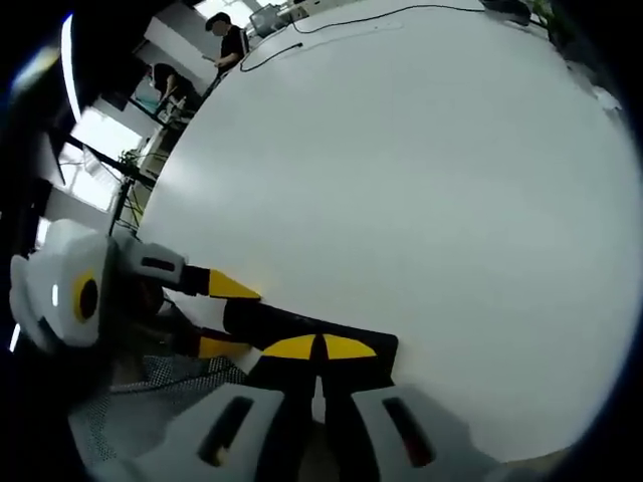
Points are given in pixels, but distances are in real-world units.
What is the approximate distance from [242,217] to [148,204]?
0.610 metres

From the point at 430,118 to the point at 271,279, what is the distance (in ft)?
0.665

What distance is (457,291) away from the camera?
4.25 inches

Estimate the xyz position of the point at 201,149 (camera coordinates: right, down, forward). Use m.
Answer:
(-0.264, -0.206, 0.385)

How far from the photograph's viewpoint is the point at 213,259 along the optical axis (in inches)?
9.08

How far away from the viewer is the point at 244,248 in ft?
0.677

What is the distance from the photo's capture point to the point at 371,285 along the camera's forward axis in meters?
0.137

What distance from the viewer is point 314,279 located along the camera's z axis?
6.24 inches

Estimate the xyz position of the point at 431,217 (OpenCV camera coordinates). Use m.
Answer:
(0.075, -0.016, 0.129)

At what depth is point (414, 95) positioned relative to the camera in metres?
0.162

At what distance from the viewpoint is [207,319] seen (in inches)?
8.04

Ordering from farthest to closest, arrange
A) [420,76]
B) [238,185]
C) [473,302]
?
[238,185] > [420,76] > [473,302]

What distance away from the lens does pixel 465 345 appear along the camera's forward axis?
95 mm

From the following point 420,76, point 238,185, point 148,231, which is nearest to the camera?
point 420,76

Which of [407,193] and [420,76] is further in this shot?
[420,76]

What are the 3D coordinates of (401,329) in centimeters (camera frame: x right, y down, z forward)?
(5.1, 5.6, 11.8)

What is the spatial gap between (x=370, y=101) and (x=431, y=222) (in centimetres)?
15.0

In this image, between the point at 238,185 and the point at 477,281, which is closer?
the point at 477,281

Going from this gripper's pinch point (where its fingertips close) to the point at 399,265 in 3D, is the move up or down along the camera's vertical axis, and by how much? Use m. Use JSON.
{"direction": "up", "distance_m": 0.040}

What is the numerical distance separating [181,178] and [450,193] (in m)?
0.502

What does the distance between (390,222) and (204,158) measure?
379 mm

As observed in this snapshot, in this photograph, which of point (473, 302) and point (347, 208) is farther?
point (347, 208)

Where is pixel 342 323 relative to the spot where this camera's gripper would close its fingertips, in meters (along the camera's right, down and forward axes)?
(0.004, 0.002, 0.011)

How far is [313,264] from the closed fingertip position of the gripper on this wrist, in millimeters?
54

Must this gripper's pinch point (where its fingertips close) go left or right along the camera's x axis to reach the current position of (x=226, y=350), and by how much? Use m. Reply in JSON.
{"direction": "left", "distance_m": 0.083}

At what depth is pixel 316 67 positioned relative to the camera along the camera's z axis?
10.60 inches

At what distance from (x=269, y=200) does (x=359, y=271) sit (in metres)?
0.120
